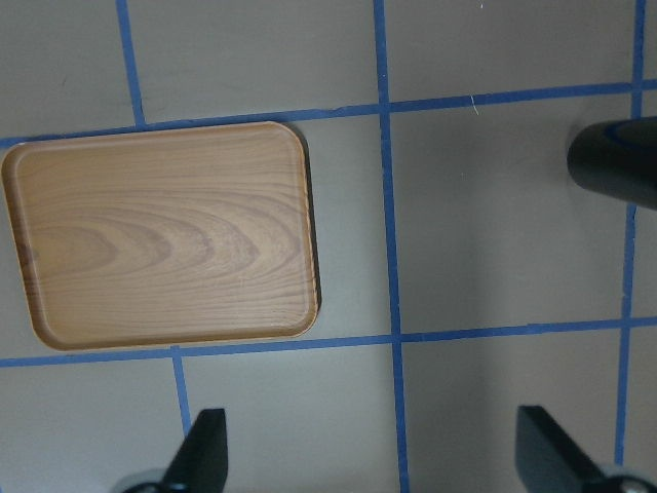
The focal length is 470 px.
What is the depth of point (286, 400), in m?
0.528
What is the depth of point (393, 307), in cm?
50.3
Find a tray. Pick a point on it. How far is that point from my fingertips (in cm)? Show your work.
Where the fingertips would meet: pixel (368, 418), depth ≈ 16.0 cm
Tray: pixel (167, 236), depth ≈ 49.2 cm
Forward = object depth - fingertip depth = 49.2 - 16.0 = 33.2 cm
Right of the fingertips ≈ -18.3 cm
Down from the fingertips ≈ -6.8 cm
Straight-line distance = sqrt(forward^2 + right^2 + down^2) = sqrt(33.2^2 + (-18.3)^2 + (-6.8)^2) = 38.5 cm
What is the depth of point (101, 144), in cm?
47.5
